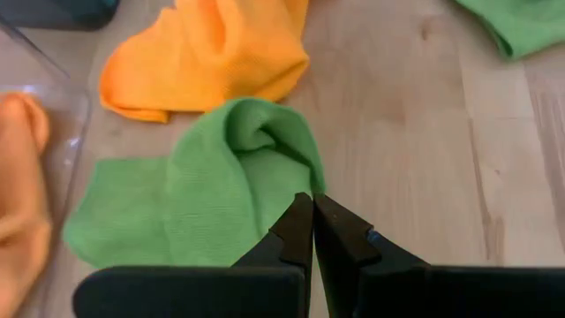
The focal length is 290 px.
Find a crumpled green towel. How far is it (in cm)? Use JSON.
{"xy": [203, 194], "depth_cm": 16.3}
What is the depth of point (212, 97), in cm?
21.7
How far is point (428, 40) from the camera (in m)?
0.239
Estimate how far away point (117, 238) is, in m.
0.166
